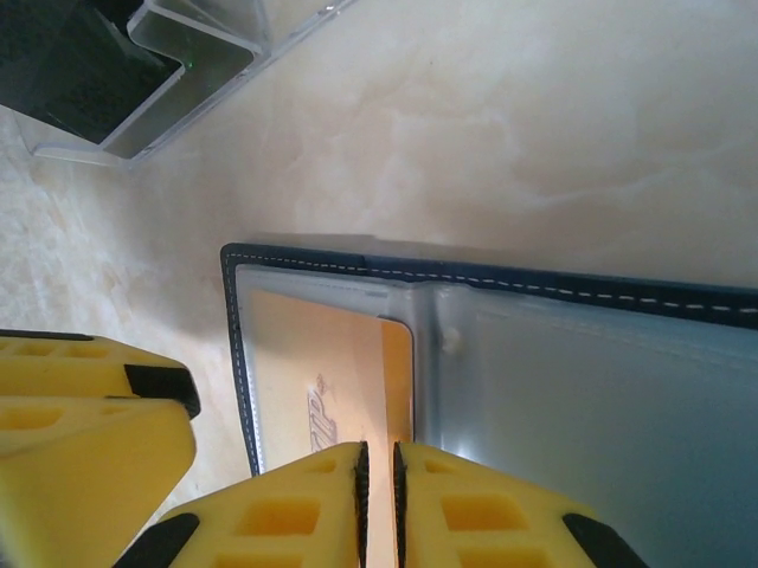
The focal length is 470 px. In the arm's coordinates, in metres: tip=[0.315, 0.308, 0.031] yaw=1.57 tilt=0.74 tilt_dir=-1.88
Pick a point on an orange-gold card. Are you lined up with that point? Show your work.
Orange-gold card: at (333, 367)
Going straight down, the gripper lands at: (413, 442)
Offset right in the picture: about -0.024 m
Offset up in the picture: about 0.011 m
Picture right, in the arm's axes = (cos(yaw), sin(yaw)) = (cos(1.57), sin(1.57)) = (0.001, 1.000)
Picture up, in the arm's axes = (-sin(yaw), cos(yaw)) = (-1.000, 0.001)
Move = offset right * picture right + offset up * picture up = -0.024 * (0.001, 1.000) + 0.011 * (-1.000, 0.001) = (-0.011, -0.024) m
New position = tip + move = (0.315, 0.308) + (-0.011, -0.024) = (0.304, 0.284) m
Distance to move = sqrt((-0.011)^2 + (-0.024)^2) = 0.026 m
Lined up (within 0.02 m)? 0.026 >= 0.02, so no
